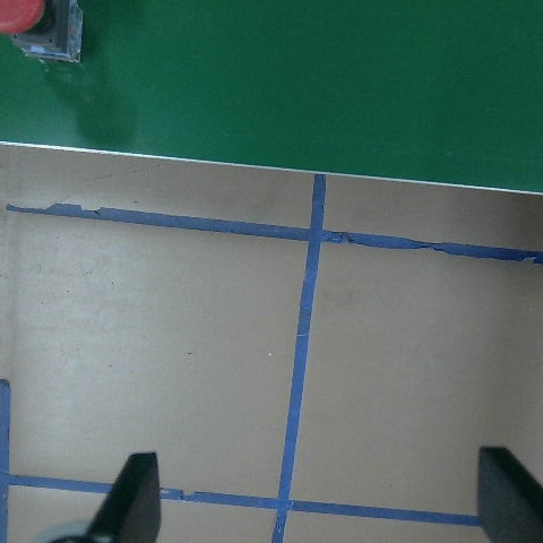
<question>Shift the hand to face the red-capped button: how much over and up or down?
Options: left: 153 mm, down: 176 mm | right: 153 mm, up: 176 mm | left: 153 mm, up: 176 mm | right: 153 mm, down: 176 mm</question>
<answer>left: 153 mm, up: 176 mm</answer>
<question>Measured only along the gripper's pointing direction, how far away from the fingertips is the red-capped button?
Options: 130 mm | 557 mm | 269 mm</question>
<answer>130 mm</answer>
